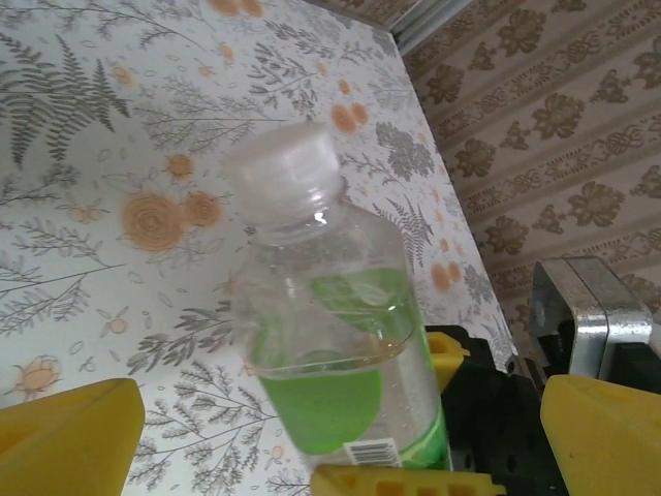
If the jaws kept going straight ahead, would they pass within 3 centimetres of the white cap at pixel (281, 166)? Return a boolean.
false

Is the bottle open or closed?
Closed

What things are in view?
Bottle, yellow gripper parts, black and metal device, floral-patterned surface, patterned wallpaper

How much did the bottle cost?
I can't tell the bottle's price from the photo.

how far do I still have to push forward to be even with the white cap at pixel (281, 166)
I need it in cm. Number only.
2.9

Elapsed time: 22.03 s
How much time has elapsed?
22.03 s

